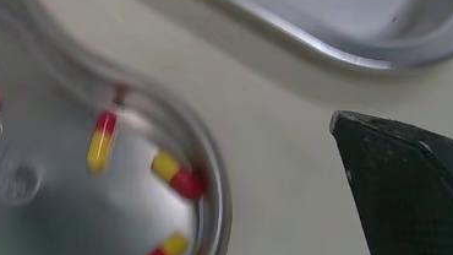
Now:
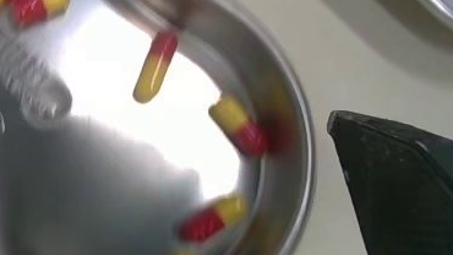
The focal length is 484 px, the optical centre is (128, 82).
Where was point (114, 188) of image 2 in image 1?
[79, 242]
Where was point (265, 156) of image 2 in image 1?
[202, 196]
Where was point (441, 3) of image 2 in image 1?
[314, 42]
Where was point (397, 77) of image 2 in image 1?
[312, 109]
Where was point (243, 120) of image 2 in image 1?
[176, 171]
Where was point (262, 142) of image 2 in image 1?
[196, 186]
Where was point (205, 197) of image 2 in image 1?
[154, 238]
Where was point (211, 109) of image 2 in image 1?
[152, 166]
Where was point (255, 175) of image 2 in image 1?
[194, 214]
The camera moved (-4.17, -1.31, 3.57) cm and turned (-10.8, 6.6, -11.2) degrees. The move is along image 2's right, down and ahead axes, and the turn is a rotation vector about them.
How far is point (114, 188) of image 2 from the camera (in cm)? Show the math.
Same point in image 1: (79, 242)
Lens distortion: small
With the camera's turn undone = (79, 242) rotated by (10.8, -6.6, 11.2) degrees = (4, 131)
Shift in x = 4 − 114 = -110 px
Pixels from centre = 4 − 128 = -124 px
Depth = (focal length × move right − pixels from centre × move ahead) / shift = (484 × (-4.17) − (-124) × 3.57) / (-110) = (-2018.28 − (-442.68)) / (-110) = -1575.6 / (-110) = 14.3 cm
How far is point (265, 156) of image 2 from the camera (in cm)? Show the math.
Same point in image 1: (202, 196)
Lens distortion: small
With the camera's turn undone = (202, 196) rotated by (10.8, -6.6, 11.2) degrees = (131, 109)
Shift in x = 131 − 265 = -134 px
Pixels from centre = 131 − 128 = 3 px
Depth = (focal length × move right − pixels from centre × move ahead) / shift = (484 × (-4.17) − 3 × 3.57) / (-134) = (-2018.28 − 10.71) / (-134) = -2028.99 / (-134) = 15.1 cm
